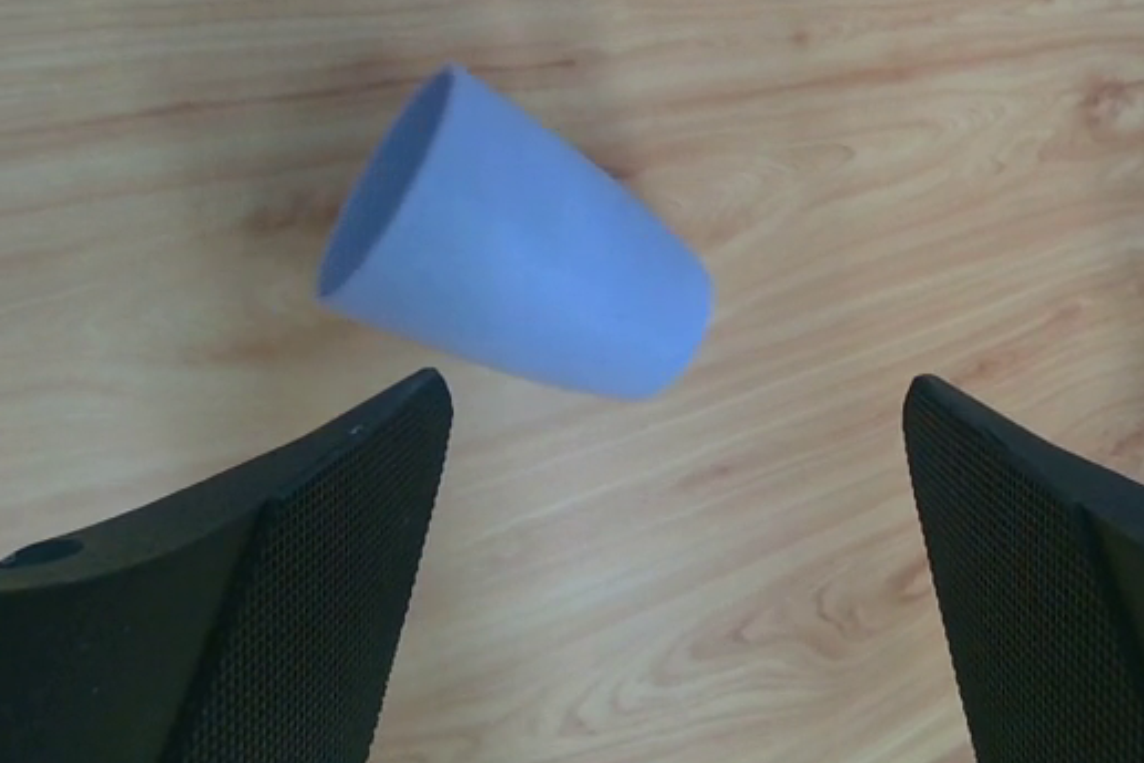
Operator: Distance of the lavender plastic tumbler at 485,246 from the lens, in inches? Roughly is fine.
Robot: About 9 in from the camera.
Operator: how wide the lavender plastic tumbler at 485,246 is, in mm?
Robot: About 67 mm.
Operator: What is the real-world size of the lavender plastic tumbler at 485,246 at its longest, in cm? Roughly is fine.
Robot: Roughly 12 cm.
